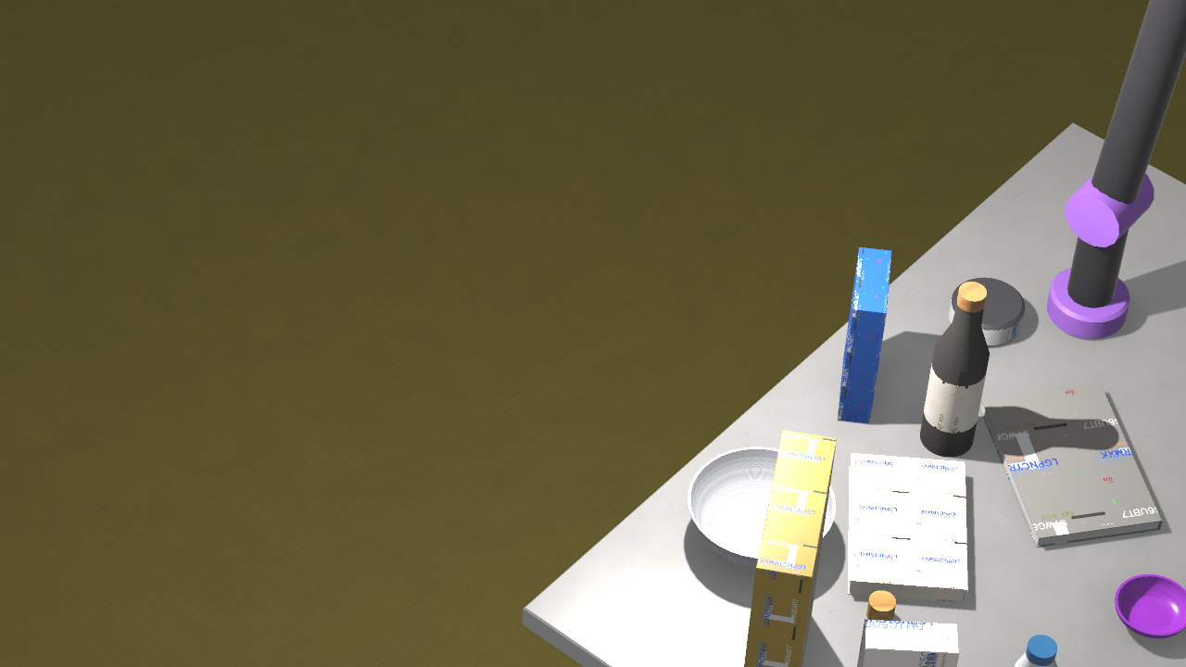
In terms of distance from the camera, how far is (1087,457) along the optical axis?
140.59 inches

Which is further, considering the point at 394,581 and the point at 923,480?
the point at 394,581

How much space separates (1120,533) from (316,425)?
4.904 ft

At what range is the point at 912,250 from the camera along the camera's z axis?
16.244ft

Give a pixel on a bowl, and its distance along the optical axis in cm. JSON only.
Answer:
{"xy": [1152, 606], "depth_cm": 344.0}

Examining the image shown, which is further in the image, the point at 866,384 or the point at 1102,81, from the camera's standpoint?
the point at 1102,81

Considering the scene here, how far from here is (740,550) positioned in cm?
346.9

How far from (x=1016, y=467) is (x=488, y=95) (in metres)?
1.804

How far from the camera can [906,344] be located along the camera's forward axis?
370.4 centimetres

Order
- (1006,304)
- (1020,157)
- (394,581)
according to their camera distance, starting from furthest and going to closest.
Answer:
(1020,157) > (394,581) > (1006,304)

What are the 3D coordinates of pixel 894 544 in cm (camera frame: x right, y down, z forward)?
(32.4, 22.6, 346.0)

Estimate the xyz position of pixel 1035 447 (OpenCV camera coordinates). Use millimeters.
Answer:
(491, 127, 3577)

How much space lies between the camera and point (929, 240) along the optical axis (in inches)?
195.62

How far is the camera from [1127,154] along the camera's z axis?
353.1 cm

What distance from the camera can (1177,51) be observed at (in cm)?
341.5

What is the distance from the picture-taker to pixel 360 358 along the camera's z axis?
4.740 metres

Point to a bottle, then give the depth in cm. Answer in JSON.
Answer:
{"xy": [957, 378], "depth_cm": 349.3}

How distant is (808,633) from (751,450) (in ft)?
0.731

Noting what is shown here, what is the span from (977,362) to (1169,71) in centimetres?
37.3
